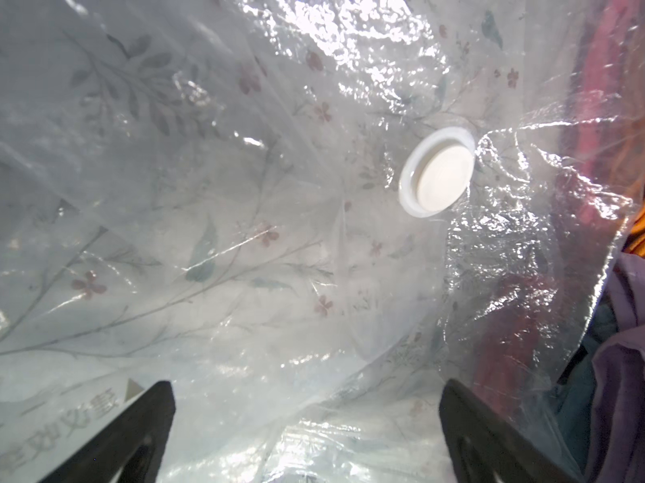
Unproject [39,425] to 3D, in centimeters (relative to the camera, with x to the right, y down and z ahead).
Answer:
(-13.1, 8.0, 11.6)

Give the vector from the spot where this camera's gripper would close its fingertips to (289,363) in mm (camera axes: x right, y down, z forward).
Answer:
(-16, 25, 82)

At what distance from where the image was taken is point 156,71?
0.119 meters

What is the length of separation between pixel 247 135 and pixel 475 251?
0.720ft

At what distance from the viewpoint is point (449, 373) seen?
10.40 inches

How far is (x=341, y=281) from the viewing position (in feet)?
0.616

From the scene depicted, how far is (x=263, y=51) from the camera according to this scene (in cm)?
14.1

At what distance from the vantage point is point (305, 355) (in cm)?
18.2

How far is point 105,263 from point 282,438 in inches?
5.94

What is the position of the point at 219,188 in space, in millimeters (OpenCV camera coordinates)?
(-55, -26, 140)

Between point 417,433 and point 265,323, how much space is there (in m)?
0.190

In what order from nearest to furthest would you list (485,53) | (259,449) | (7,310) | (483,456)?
(483,456) → (7,310) → (259,449) → (485,53)

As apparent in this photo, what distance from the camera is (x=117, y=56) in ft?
0.365

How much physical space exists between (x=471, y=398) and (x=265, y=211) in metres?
0.120

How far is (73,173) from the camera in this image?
0.110m

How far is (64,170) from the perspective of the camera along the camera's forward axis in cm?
10.8

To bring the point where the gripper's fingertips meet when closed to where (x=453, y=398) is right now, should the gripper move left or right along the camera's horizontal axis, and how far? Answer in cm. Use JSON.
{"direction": "right", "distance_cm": 4.8}

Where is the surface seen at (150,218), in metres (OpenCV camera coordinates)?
(-0.084, -0.011, 0.126)

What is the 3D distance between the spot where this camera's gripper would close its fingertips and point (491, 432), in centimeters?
5.4

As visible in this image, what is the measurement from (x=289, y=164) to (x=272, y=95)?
3.5cm

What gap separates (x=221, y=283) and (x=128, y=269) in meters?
0.045

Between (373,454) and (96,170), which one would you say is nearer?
(96,170)

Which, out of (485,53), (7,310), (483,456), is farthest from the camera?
(485,53)

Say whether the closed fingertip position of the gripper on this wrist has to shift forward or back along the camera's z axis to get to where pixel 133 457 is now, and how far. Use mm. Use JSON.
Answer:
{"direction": "back", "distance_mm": 22}

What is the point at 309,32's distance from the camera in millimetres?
151

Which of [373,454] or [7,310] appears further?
[373,454]

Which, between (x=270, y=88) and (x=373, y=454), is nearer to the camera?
(x=270, y=88)
